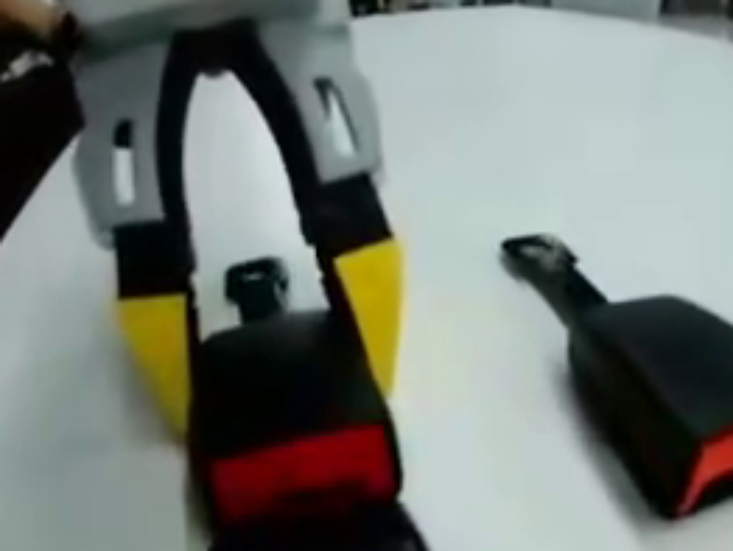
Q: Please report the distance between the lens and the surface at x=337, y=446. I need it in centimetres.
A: 12.9
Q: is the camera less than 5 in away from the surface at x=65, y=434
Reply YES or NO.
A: NO.
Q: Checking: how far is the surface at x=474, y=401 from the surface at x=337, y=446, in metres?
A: 0.065
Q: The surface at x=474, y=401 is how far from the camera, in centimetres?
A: 18.1
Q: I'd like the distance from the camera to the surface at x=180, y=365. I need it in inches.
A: 6.6
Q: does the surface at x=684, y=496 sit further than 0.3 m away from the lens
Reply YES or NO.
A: NO.
